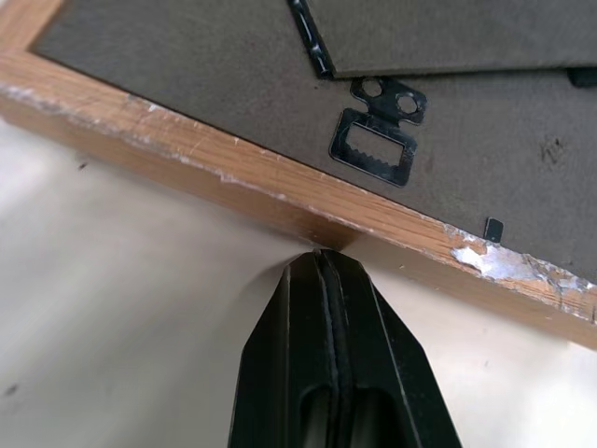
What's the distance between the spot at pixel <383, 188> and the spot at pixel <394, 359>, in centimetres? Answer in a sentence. In the real scene, the spot at pixel <383, 188> and the spot at pixel <394, 359> are separated by 4.3cm, point to point.
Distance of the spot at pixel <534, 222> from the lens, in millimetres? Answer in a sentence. The camera sees the spot at pixel <534, 222> at a depth of 104mm.
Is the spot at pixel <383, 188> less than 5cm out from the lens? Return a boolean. false
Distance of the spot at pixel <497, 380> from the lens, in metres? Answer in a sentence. Looking through the camera, the spot at pixel <497, 380> is about 0.119m away.
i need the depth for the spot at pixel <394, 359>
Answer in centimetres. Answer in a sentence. The range from the camera to the spot at pixel <394, 359> is 6.1cm.
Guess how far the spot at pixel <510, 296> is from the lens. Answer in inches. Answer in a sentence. The spot at pixel <510, 296> has a depth from the camera of 3.6in.
